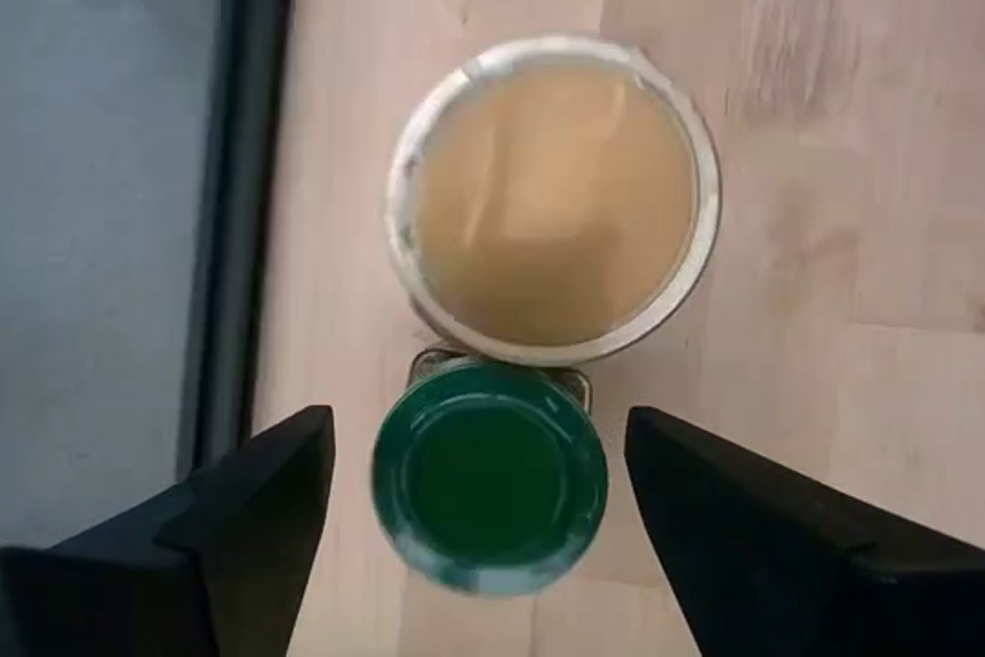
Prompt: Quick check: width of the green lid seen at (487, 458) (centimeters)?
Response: 4

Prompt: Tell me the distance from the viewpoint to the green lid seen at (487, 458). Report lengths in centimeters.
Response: 11

